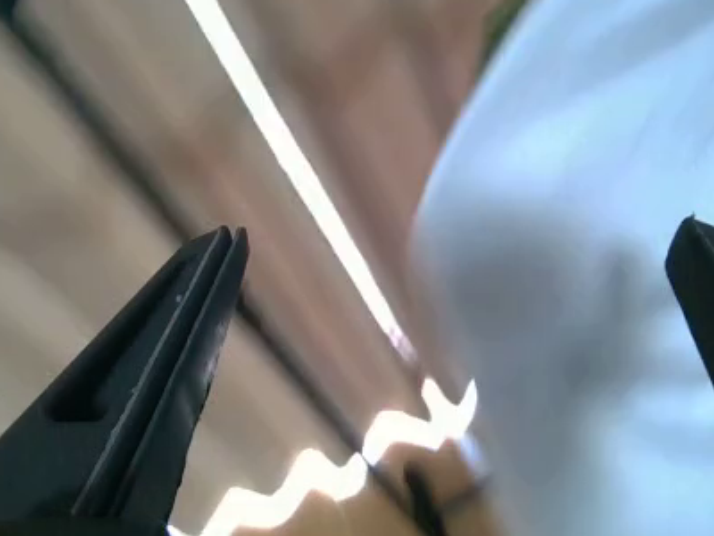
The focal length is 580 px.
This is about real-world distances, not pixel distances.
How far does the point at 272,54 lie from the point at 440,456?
2.887ft

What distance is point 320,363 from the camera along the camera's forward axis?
1149 millimetres

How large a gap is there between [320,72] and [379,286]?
384mm

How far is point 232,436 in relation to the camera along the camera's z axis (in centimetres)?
120.1

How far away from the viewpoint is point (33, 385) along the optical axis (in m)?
0.99

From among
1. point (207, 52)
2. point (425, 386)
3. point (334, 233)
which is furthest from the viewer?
point (425, 386)

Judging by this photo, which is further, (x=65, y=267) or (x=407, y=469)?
(x=407, y=469)

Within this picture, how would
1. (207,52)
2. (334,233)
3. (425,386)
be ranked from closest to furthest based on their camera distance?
(207,52)
(334,233)
(425,386)

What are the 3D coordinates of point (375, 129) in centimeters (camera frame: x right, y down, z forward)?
(2.7, -20.2, 85.7)

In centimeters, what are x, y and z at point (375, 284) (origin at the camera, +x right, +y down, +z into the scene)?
(3.2, 2.8, 101.4)

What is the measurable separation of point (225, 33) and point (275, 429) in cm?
80.8

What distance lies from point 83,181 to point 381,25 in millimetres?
435

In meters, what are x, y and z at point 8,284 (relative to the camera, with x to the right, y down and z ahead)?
(-0.489, 0.024, 0.870)

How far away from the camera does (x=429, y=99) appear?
84.1cm

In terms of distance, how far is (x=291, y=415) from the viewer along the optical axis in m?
1.19

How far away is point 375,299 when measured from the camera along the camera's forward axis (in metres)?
1.03

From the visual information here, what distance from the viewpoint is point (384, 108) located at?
834mm

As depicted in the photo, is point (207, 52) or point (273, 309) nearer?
point (207, 52)

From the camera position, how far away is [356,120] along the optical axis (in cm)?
84.1

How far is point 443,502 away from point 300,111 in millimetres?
819

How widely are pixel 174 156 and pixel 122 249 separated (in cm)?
17.2

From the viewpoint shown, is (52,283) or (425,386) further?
(425,386)

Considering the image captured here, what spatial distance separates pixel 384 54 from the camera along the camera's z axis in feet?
2.57
